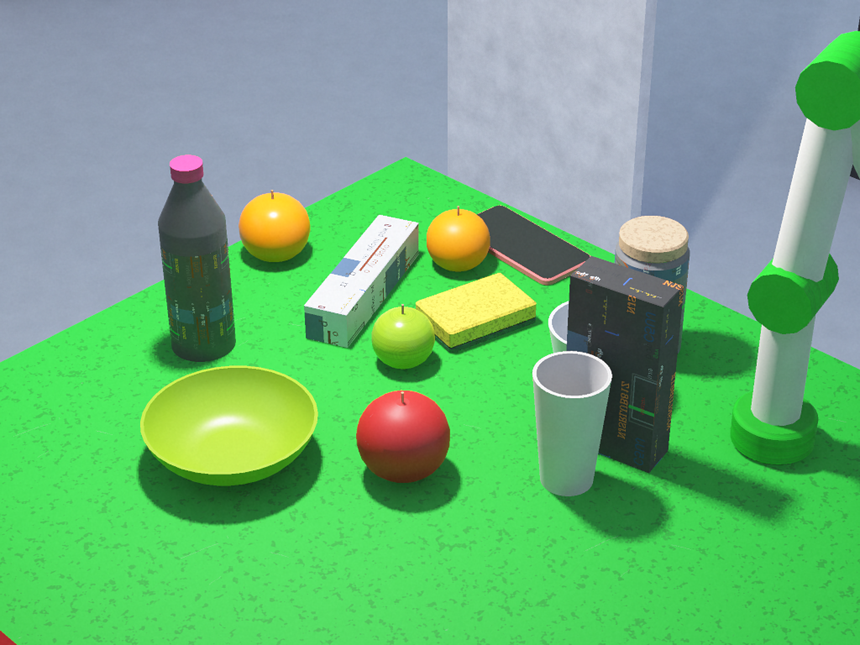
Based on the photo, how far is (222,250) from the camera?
1596 millimetres

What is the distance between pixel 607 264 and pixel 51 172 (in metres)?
2.567

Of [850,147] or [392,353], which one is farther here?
[392,353]

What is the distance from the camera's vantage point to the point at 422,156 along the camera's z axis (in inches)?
151.83

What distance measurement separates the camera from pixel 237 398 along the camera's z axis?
1.569 meters

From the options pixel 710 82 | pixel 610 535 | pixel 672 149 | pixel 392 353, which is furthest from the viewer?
pixel 710 82

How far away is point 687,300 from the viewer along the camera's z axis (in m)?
1.732

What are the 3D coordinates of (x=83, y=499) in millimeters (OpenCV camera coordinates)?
(-302, 154, 1480)

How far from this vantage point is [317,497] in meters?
1.480

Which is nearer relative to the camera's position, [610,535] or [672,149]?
[610,535]

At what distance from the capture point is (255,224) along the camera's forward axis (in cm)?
175.3

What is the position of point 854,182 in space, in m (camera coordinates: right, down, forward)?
(0.937, -0.308, 3.751)

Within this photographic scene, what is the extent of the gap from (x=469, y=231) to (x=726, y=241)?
6.241 ft

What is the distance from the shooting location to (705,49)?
4.306 metres

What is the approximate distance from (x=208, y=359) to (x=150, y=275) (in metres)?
1.848

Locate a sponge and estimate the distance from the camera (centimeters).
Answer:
[477, 312], 167.1 centimeters

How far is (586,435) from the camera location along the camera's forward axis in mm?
1438

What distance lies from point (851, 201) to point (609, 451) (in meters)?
2.321

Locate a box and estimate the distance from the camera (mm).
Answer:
[361, 281], 1689 mm
